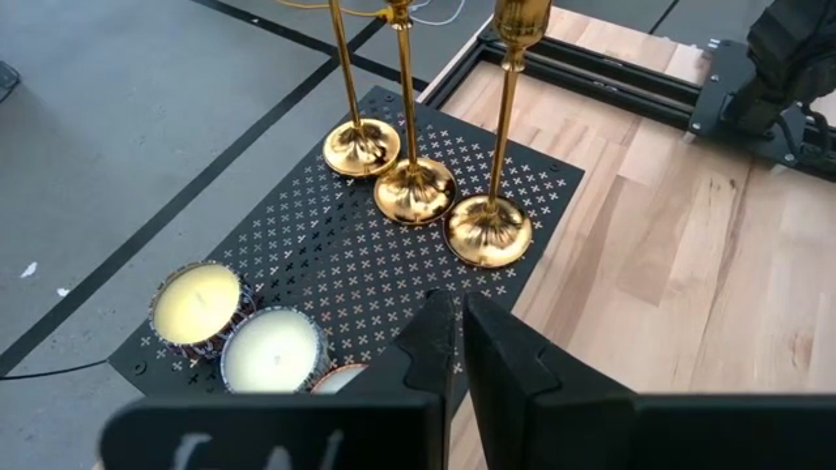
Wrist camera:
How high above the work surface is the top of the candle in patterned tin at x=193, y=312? Its top is 17cm up.
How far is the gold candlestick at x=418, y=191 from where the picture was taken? Close to 34cm.
